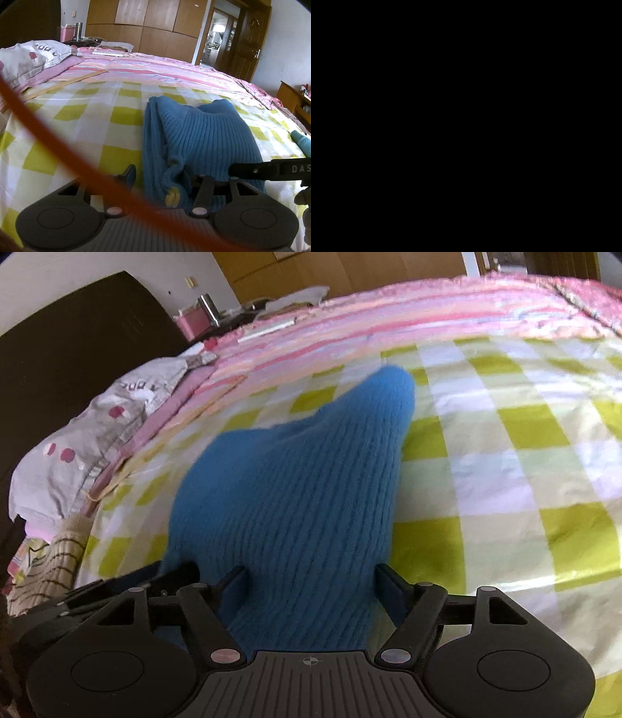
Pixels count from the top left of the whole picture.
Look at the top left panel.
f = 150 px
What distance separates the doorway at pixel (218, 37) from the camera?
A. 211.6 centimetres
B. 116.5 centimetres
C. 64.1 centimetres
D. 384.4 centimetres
D
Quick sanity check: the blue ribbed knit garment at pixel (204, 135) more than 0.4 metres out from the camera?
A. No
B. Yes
A
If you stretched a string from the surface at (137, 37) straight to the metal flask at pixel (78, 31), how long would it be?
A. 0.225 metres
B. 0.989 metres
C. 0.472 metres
B
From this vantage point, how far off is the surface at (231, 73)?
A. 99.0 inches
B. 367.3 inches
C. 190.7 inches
A
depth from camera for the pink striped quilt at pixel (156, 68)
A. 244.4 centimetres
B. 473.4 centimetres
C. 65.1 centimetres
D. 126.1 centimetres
C
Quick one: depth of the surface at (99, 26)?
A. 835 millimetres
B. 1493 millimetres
B
